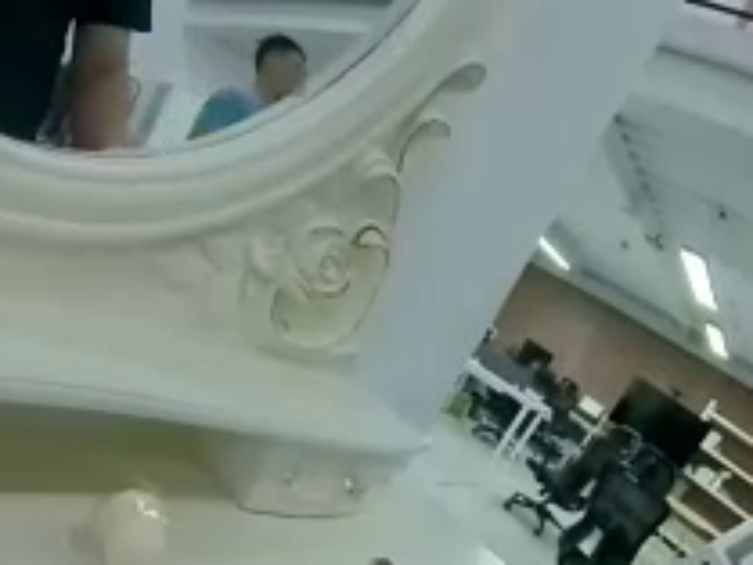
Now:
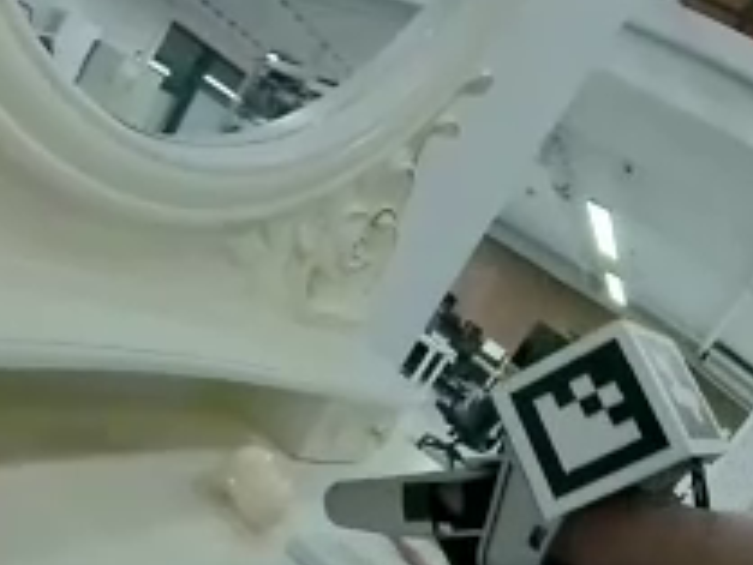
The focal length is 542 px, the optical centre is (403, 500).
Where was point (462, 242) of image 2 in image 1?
[499, 273]
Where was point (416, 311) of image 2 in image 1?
[439, 347]
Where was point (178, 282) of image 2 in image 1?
[101, 307]
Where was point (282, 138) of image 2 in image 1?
[219, 144]
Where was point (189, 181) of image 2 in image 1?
[95, 195]
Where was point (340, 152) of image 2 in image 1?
[287, 155]
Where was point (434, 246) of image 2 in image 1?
[454, 275]
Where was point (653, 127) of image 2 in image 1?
[742, 167]
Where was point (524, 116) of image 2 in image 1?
[553, 127]
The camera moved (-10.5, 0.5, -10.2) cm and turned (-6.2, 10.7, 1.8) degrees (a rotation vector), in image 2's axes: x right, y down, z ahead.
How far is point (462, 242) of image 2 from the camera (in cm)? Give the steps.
Same point in image 1: (499, 273)
Lens distortion: too large to triangulate
Depth ≈ 78.9 cm
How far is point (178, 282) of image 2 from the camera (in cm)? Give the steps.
Same point in image 1: (101, 307)
Lens distortion: too large to triangulate
Depth ≈ 38.8 cm
